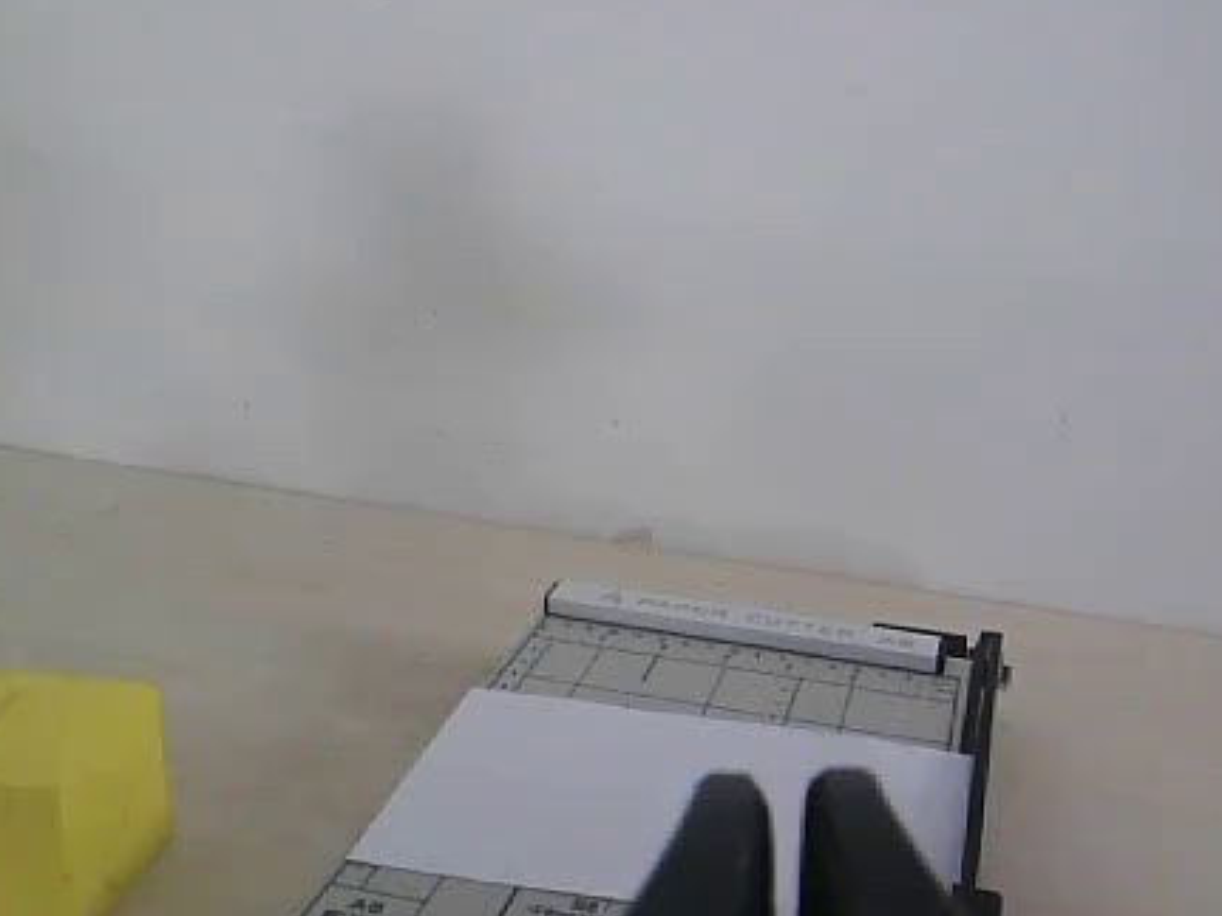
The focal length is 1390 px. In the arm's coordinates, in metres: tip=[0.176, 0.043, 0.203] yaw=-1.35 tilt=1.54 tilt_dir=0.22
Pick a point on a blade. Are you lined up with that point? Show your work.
Blade: at (985, 741)
Spot straight below the gripper: below the image
Error right in the image ≈ 0.082 m
Error up in the image ≈ 0.320 m
Image right, in the arm's axes = (cos(yaw), sin(yaw)) = (cos(-1.35), sin(-1.35)) = (0.219, -0.976)
Image up, in the arm's axes = (-sin(yaw), cos(yaw)) = (0.976, 0.219)
Move = error right · image right + error up · image up = 0.082 · (0.219, -0.976) + 0.320 · (0.976, 0.219) = (0.330, -0.010) m
Target = tip + move = (0.176, 0.043) + (0.330, -0.010) = (0.506, 0.033) m
Length of the move = √(0.330² + (-0.010)²) = 0.330 m
Lined up (within 0.02 m)? 0.330 ≥ 0.02, so no
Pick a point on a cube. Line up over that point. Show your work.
Cube: at (32, 806)
Spot straight below the gripper: below the image
Error right in the image ≈ -0.211 m
Error up in the image ≈ 0.252 m
Image right, in the arm's axes = (cos(yaw), sin(yaw)) = (cos(-1.35), sin(-1.35)) = (0.219, -0.976)
Image up, in the arm's axes = (-sin(yaw), cos(yaw)) = (0.976, 0.219)
Move = error right · image right + error up · image up = -0.211 · (0.219, -0.976) + 0.252 · (0.976, 0.219) = (0.200, 0.261) m
Target = tip + move = (0.176, 0.043) + (0.200, 0.261) = (0.376, 0.304) m
Length of the move = √(0.200² + 0.261²) = 0.329 m
Lined up before the move (within 0.02 m)? 0.329 ≥ 0.02, so no
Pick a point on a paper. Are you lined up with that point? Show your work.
Paper: at (605, 789)
Spot straight below the gripper: below the image
Error right in the image ≈ -0.047 m
Error up in the image ≈ 0.292 m
Image right, in the arm's axes = (cos(yaw), sin(yaw)) = (cos(-1.35), sin(-1.35)) = (0.219, -0.976)
Image up, in the arm's axes = (-sin(yaw), cos(yaw)) = (0.976, 0.219)
Move = error right · image right + error up · image up = -0.047 · (0.219, -0.976) + 0.292 · (0.976, 0.219) = (0.275, 0.110) m
Target = tip + move = (0.176, 0.043) + (0.275, 0.110) = (0.451, 0.153) m
Length of the move = √(0.275² + 0.110²) = 0.296 m
Lined up (within 0.02 m)? 0.296 ≥ 0.02, so no
